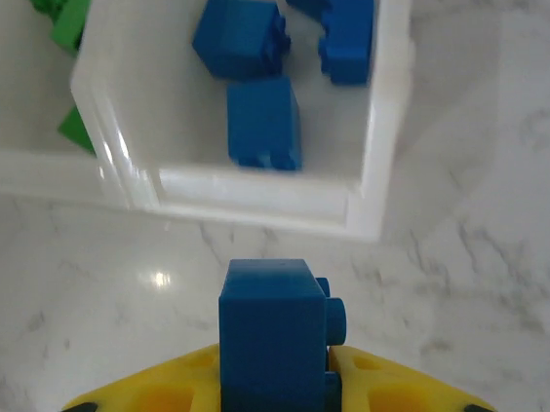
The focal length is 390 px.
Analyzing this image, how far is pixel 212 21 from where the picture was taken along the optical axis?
204mm

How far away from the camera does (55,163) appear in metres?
0.20

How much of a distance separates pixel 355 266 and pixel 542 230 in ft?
0.29

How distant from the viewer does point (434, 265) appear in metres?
0.18

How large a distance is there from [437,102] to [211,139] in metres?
0.13

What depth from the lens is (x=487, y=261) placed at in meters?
0.18

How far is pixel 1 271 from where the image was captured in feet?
0.80

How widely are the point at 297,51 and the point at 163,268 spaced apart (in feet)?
0.49

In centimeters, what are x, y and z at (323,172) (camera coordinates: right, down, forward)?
(2.6, -1.8, 20.9)

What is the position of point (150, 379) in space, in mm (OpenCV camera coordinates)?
(-23, 33, 71)

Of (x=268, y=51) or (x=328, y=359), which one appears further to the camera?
(x=268, y=51)

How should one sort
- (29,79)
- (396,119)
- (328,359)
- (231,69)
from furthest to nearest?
(29,79), (231,69), (396,119), (328,359)

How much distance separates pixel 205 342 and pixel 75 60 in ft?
0.68

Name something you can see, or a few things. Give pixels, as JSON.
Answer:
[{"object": "clear plastic three-compartment tray", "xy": [251, 198]}]

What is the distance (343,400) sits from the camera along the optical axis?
0.07 metres

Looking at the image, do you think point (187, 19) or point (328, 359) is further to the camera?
point (187, 19)

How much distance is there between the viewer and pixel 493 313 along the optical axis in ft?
0.57

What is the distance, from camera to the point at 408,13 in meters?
0.13
